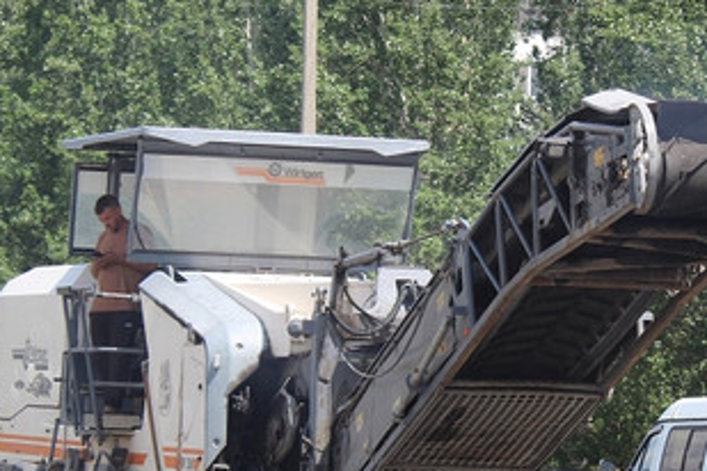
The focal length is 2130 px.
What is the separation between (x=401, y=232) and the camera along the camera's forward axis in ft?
51.1

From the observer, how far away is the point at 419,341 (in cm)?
1147

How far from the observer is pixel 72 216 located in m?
17.1

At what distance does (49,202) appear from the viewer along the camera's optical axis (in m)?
53.5

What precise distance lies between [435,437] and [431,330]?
87 centimetres

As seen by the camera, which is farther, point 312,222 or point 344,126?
point 344,126

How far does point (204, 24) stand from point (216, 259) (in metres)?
40.0

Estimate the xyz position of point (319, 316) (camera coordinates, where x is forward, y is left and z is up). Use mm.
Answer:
(12828, 206, -489)

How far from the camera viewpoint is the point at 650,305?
37.3 ft

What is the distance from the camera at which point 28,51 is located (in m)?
57.4

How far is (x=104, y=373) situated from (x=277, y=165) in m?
1.96

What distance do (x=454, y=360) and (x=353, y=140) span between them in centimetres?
479

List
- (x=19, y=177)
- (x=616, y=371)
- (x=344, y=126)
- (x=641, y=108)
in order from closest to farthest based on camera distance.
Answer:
(x=641, y=108)
(x=616, y=371)
(x=344, y=126)
(x=19, y=177)

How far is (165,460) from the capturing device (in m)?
14.1

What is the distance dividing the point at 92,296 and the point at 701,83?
23791mm

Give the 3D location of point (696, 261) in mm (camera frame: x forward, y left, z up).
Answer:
(10460, -1688, -129)

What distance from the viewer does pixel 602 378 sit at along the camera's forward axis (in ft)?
38.6

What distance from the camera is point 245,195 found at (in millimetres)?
15485

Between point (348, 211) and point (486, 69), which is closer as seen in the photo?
point (348, 211)

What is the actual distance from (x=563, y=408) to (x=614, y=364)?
42 cm

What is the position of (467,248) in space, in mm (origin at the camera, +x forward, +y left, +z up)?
(10922, -587, -65)

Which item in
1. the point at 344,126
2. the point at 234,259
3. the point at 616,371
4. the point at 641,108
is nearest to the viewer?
the point at 641,108

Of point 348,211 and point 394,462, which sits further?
point 348,211
